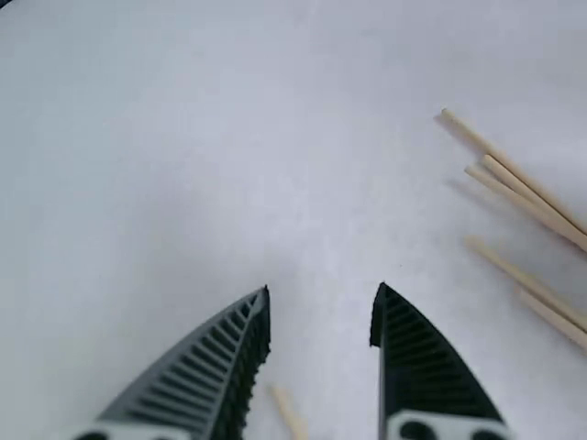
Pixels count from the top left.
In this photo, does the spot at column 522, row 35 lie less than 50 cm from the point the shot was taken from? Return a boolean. True
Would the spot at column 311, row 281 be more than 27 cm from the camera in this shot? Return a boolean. False
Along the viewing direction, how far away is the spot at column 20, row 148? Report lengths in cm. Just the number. 28.4
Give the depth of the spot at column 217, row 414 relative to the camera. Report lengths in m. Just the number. 0.082
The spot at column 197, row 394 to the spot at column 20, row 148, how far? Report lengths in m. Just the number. 0.273
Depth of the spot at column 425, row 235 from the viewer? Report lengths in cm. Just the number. 21.1
